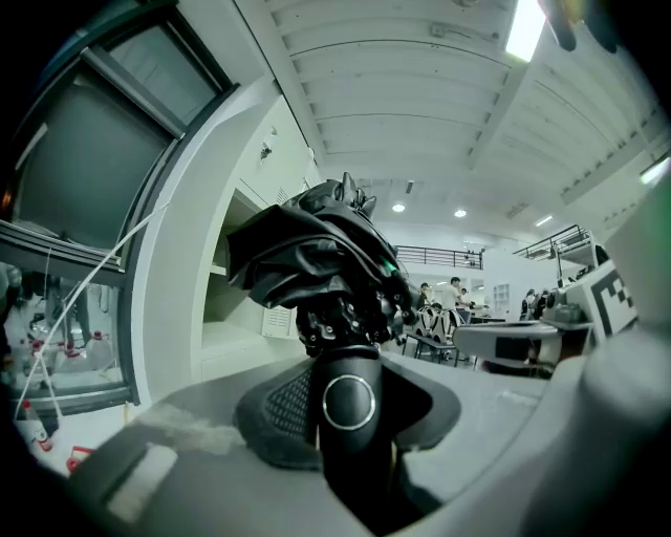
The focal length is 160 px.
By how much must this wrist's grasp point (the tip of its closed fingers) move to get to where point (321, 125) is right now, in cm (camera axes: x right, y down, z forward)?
(-19.4, -164.5, 125.5)

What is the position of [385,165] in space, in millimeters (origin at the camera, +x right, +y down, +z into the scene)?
(567, -1277, 1665)

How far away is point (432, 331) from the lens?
1851 mm

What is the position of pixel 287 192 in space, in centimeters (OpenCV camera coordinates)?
(-21.1, -32.8, 60.6)

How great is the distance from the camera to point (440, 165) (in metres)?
1.486

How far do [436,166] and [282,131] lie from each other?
6.178ft

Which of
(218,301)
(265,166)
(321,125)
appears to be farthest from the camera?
(321,125)

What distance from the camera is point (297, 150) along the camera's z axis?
0.610 meters

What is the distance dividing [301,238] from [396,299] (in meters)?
0.071

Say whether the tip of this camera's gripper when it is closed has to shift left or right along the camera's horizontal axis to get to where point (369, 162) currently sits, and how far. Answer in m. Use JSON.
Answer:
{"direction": "right", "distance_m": 0.370}

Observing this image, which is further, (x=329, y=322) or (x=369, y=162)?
(x=369, y=162)

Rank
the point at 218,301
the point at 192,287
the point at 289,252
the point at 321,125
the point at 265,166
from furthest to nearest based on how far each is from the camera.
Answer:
the point at 321,125, the point at 218,301, the point at 265,166, the point at 192,287, the point at 289,252

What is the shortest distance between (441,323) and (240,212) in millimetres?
2260

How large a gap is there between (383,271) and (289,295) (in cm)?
6.0

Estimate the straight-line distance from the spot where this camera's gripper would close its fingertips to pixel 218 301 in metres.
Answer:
0.744

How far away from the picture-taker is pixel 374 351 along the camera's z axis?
9.2 centimetres

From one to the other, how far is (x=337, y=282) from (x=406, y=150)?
2099 mm

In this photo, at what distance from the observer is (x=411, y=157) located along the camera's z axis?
1540 millimetres

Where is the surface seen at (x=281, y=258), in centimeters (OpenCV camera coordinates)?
(-3.4, -0.7, 9.0)

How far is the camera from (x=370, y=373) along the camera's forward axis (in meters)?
0.082

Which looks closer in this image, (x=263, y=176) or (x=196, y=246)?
(x=196, y=246)

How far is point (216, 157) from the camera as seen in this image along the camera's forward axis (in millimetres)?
369

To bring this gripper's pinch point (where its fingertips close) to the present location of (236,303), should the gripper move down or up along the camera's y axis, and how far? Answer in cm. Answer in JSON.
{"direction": "down", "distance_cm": 8.6}

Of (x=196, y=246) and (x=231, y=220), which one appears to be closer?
(x=196, y=246)

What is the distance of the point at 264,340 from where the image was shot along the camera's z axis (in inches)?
21.10

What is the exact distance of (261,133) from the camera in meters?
0.392

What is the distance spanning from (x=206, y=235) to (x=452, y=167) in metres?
2.340
